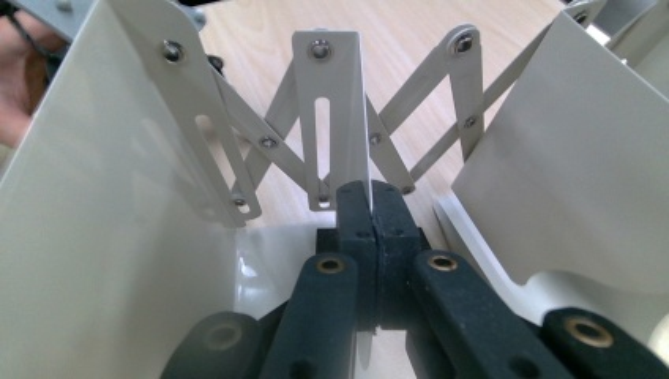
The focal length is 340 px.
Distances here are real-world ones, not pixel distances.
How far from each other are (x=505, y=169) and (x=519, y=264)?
5.6cm

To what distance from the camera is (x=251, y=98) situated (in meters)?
0.32

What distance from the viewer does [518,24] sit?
0.38 m

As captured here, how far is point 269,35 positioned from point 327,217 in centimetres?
22.6

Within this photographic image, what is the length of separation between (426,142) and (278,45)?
7.45 inches

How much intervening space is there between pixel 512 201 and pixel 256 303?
0.17m

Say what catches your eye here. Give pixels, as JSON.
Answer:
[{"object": "slotted link strip", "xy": [332, 119]}]

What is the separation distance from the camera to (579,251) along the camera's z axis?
157 mm

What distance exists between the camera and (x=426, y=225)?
9.93 inches

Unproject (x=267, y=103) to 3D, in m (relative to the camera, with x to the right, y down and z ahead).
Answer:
(-0.060, -0.080, 0.315)

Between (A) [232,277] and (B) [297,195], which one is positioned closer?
(A) [232,277]

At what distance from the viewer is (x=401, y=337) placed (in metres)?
0.21

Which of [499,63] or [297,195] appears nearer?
[297,195]

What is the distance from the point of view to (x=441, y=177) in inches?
10.79

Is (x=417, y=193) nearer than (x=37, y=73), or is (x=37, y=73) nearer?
(x=37, y=73)

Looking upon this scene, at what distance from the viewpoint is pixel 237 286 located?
22.6cm

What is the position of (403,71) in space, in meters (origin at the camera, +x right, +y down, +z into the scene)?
(0.069, -0.117, 0.338)

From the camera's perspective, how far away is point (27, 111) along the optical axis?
18.3 cm
